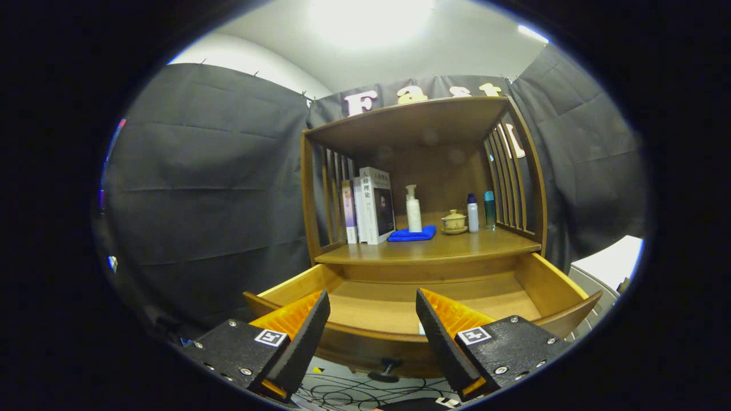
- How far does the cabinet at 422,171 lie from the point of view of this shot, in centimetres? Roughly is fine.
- about 68 centimetres
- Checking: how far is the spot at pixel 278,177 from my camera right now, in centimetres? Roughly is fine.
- about 101 centimetres
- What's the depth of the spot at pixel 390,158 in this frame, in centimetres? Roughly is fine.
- about 72 centimetres
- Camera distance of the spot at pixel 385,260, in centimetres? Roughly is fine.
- about 38 centimetres
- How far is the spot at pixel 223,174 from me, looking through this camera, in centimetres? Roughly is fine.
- about 69 centimetres
